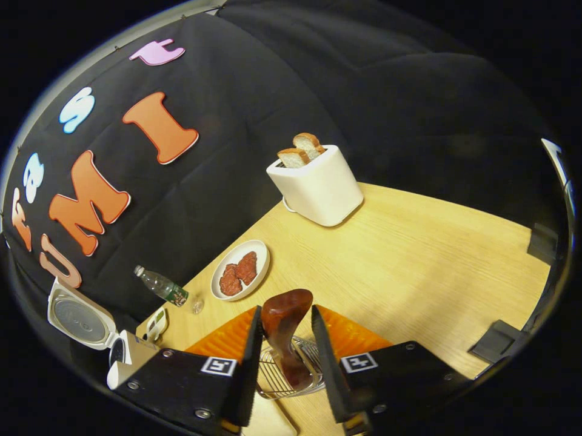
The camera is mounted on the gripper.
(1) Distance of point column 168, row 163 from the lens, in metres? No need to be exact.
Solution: 0.50 metres
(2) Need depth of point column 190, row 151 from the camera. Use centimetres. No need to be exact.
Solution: 52 centimetres
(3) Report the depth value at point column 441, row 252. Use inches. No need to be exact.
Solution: 8 inches
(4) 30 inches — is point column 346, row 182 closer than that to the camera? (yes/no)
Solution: yes
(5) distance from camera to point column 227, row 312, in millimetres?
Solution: 372 millimetres
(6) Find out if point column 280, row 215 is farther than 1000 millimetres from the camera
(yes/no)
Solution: no
